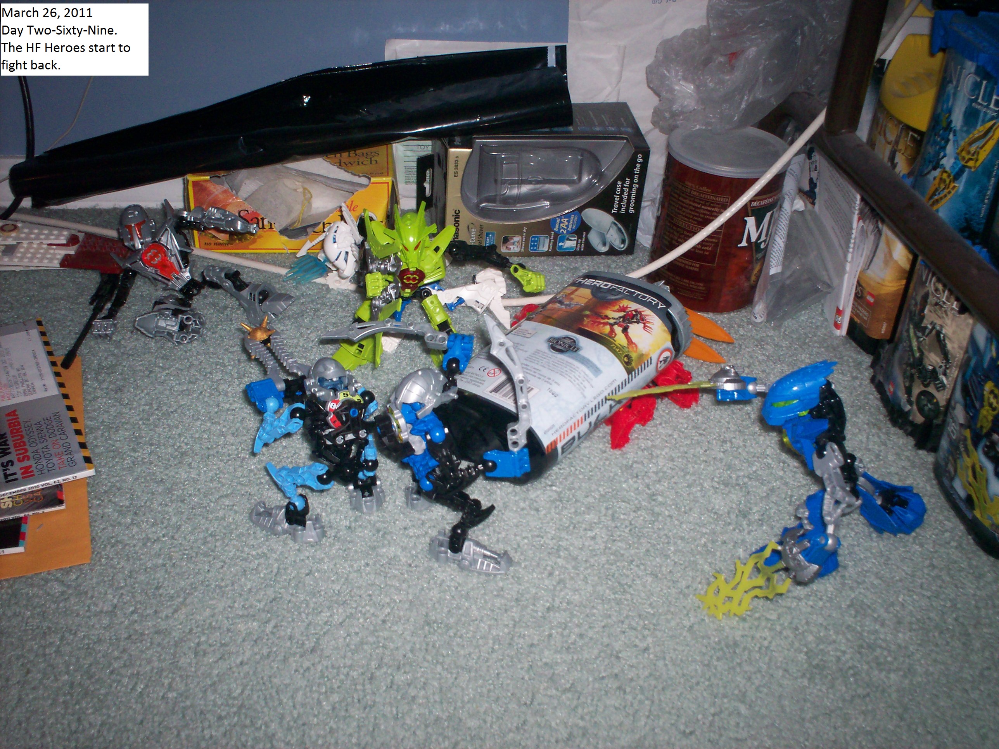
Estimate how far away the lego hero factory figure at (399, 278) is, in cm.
83.6
